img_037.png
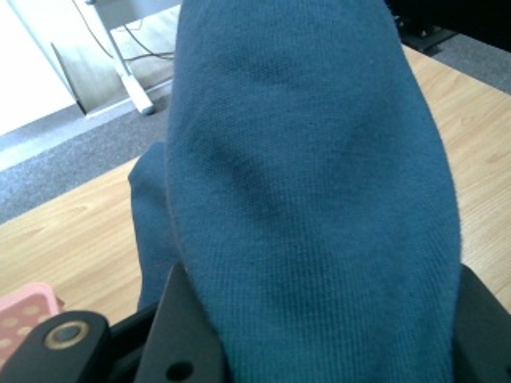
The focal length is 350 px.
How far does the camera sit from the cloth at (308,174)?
6.3 centimeters
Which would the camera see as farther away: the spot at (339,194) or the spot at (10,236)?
the spot at (10,236)
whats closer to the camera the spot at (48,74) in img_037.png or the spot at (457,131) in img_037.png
the spot at (457,131) in img_037.png
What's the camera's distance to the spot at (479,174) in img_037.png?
34.9 centimeters
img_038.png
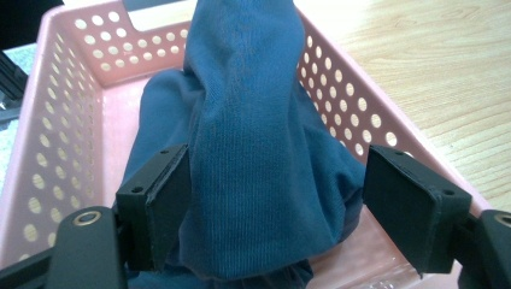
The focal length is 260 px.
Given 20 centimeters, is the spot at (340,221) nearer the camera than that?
yes
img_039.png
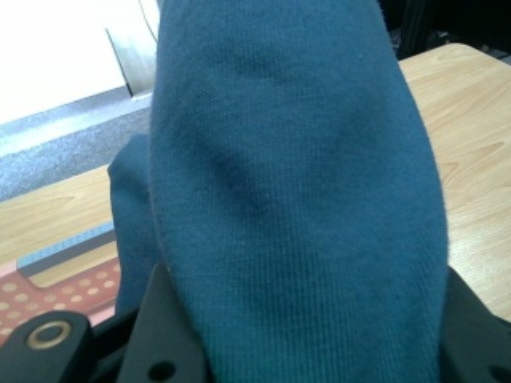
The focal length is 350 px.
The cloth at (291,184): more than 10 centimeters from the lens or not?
no
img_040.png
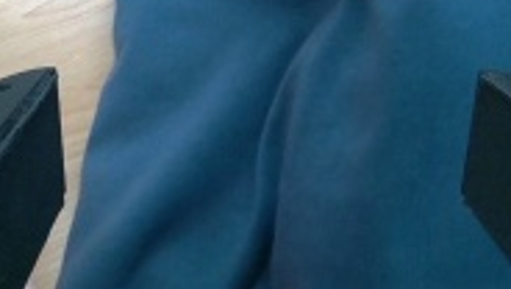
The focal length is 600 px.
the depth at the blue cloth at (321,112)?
15.9 centimeters
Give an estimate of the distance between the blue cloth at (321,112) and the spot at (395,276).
4.4 centimeters
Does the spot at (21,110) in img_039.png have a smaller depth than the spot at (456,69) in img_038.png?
no
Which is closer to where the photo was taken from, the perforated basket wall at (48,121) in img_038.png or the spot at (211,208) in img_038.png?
the spot at (211,208) in img_038.png
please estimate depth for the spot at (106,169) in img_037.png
143.1 centimeters
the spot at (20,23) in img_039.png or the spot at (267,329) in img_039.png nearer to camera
the spot at (267,329) in img_039.png
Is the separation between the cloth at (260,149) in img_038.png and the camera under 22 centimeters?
yes
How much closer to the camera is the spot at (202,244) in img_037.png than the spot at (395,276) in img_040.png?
8.4 centimeters
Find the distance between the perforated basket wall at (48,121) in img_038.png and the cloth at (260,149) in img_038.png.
16.0 centimeters
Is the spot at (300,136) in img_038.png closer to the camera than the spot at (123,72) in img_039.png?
yes
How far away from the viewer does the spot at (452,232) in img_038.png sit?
6.6 centimeters
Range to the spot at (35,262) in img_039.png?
26.8 centimeters
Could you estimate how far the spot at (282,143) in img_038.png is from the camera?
10.2 centimeters
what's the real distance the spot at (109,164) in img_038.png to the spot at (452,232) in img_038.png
24.5 centimeters
